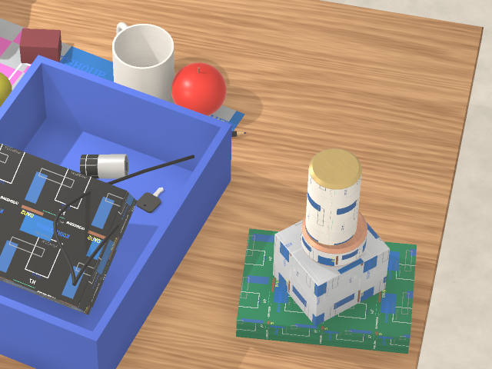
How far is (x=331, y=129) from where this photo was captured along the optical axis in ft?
9.704

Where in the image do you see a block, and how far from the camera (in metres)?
(40,44), 3.004 metres

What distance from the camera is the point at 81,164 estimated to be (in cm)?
275.9

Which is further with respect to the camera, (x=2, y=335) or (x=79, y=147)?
(x=79, y=147)

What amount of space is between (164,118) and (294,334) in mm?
365

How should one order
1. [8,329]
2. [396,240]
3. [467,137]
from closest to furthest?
[8,329], [396,240], [467,137]

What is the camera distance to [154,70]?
9.563 ft

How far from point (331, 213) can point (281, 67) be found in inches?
20.32

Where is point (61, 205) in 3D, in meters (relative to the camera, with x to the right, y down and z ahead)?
(-0.244, 0.028, 2.715)

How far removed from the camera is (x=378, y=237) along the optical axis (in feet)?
8.776

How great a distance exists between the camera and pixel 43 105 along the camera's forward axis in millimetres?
2931

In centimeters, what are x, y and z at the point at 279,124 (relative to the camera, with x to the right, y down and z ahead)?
(4.8, -8.6, 296.2)

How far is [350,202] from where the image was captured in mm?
2560

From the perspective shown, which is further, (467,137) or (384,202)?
(467,137)

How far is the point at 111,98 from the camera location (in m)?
2.857

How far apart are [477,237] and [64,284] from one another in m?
1.172

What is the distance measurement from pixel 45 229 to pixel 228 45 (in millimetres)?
500

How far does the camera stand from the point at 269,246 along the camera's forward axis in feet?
9.109

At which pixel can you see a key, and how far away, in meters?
(150, 201), 2.859 meters
